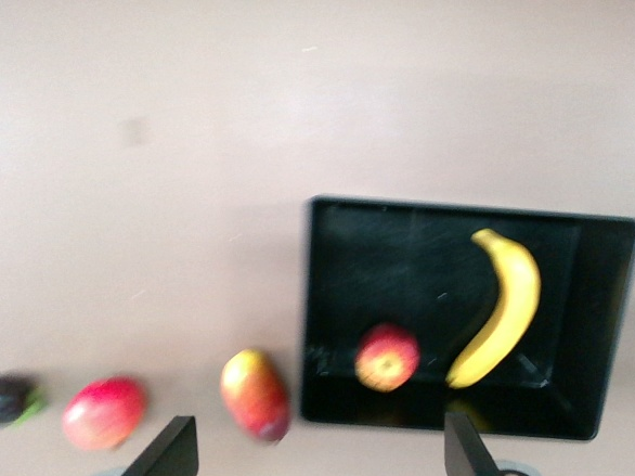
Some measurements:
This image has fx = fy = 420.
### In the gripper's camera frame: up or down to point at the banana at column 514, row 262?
up

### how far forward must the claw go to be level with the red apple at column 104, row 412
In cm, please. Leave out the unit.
30.3

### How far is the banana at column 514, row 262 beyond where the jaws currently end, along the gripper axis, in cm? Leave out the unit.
30.2

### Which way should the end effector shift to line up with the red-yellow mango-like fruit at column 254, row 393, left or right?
left

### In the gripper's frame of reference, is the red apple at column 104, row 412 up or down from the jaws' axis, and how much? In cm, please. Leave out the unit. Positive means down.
13.4

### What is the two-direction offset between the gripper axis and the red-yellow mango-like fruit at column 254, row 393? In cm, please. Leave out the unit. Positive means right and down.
[-10.3, 11.6]

